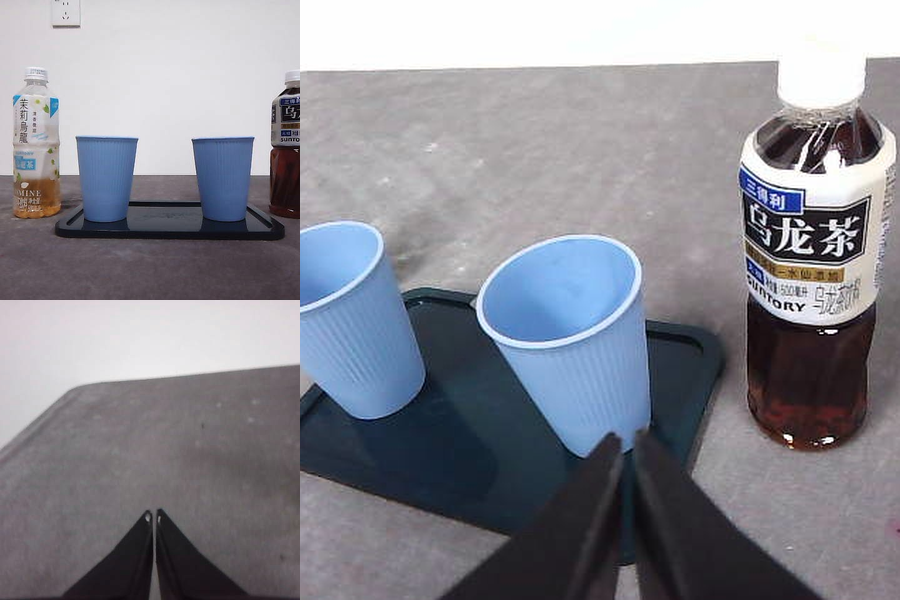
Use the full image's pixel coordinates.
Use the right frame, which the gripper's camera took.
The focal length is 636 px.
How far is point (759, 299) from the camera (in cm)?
28.5
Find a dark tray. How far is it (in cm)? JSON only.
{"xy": [360, 449], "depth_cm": 39.4}
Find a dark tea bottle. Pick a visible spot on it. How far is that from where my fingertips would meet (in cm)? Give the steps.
Where the fingertips would meet: at (629, 452), depth: about 12.3 cm
Dark tea bottle: at (817, 259), depth: about 24.9 cm
Forward = object depth - fingertip depth = 24.9 - 12.3 = 12.6 cm
Right of the fingertips: about 7.4 cm
Down from the fingertips: about -4.5 cm
Straight-line distance = sqrt(forward^2 + right^2 + down^2) = sqrt(12.6^2 + 7.4^2 + (-4.5)^2) = 15.3 cm
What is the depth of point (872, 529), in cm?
30.7
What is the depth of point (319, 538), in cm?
35.7
